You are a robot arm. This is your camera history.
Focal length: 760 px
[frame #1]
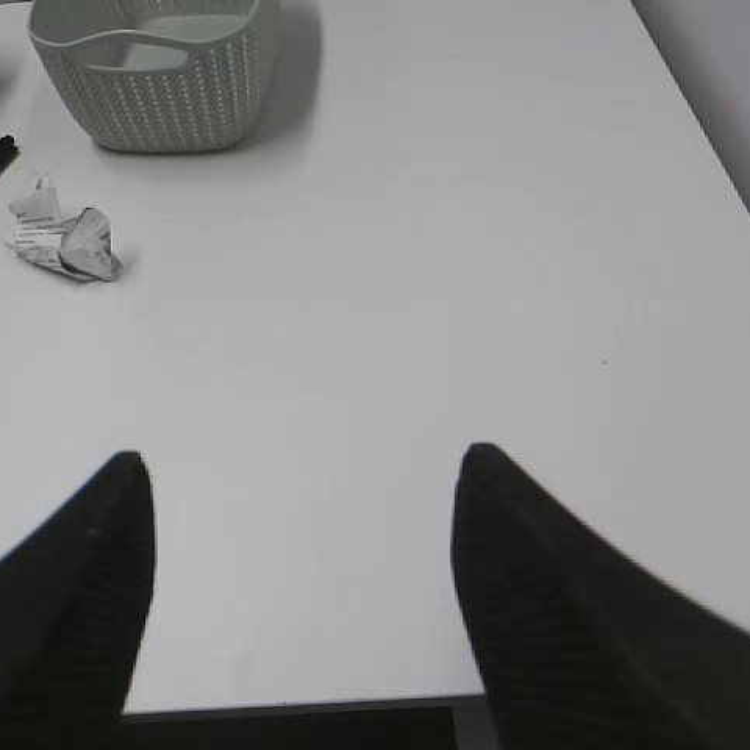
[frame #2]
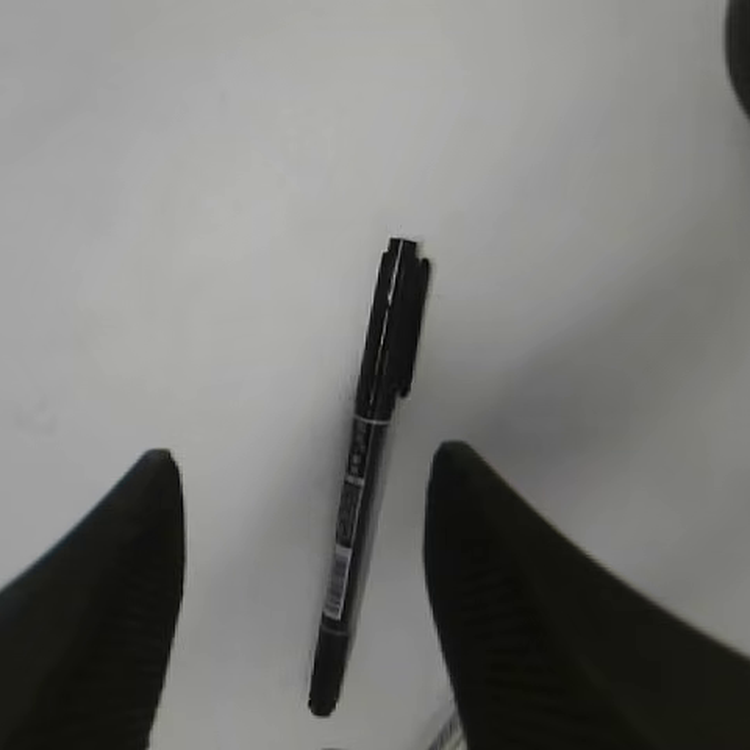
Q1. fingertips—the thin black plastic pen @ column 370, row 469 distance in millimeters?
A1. 89

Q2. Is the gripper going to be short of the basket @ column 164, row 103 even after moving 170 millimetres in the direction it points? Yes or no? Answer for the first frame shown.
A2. Yes

